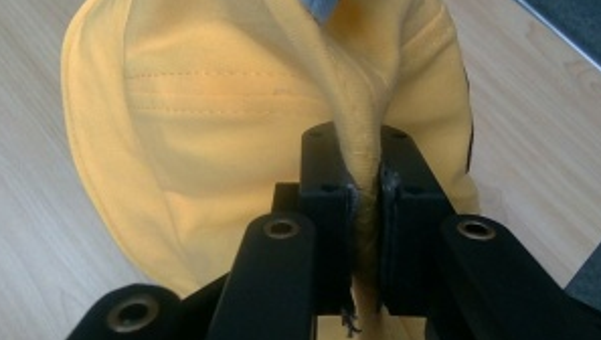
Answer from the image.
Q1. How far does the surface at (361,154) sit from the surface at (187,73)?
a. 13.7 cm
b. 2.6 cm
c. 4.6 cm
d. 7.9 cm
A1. d. 7.9 cm

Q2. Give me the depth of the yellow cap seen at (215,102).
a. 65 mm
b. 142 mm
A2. b. 142 mm

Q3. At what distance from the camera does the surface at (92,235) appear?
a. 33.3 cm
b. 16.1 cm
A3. a. 33.3 cm

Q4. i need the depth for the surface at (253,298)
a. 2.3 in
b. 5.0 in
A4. a. 2.3 in

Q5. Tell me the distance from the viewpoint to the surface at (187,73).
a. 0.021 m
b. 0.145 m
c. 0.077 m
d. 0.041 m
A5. b. 0.145 m

